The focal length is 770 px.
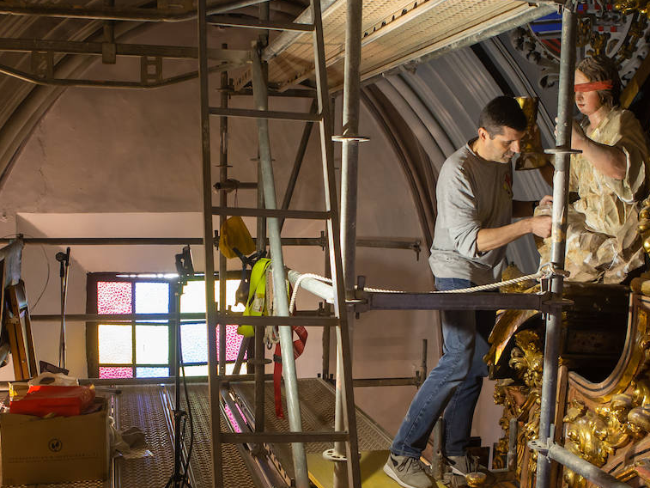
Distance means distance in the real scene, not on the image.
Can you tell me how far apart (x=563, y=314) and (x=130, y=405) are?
315 centimetres

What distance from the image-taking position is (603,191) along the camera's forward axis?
4136mm

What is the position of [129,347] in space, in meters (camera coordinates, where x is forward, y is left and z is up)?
(9.83, 2.54, -1.34)

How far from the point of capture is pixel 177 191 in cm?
933

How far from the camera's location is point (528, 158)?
13.0 ft

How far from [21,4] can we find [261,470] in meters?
2.90

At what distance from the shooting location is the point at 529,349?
190 inches

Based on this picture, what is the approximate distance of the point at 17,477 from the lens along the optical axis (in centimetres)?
389

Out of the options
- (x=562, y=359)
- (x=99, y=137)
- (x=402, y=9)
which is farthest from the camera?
(x=99, y=137)

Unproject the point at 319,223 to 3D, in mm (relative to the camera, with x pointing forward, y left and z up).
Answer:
(9842, 70, 249)

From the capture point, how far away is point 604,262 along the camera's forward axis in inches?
165

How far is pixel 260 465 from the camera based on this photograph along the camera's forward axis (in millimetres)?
4660

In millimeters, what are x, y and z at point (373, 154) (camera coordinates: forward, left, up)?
(9955, -622, 1138)

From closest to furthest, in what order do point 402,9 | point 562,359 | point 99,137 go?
point 402,9, point 562,359, point 99,137

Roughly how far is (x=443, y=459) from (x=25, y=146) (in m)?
6.26

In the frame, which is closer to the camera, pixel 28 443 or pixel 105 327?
pixel 28 443

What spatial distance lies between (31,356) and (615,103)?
4420mm

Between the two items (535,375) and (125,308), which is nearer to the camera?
(535,375)

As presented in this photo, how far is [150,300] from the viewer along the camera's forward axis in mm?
9815

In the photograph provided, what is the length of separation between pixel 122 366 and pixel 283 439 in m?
7.76

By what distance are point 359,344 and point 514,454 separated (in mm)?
5172

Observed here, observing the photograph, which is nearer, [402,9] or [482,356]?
[402,9]

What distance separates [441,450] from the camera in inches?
185
